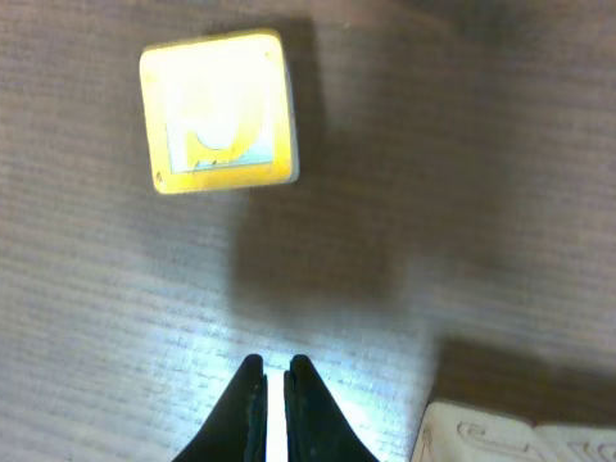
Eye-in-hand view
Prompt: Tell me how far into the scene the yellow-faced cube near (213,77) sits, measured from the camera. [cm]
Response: 8.6

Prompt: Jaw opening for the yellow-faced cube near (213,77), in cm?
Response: 3.1

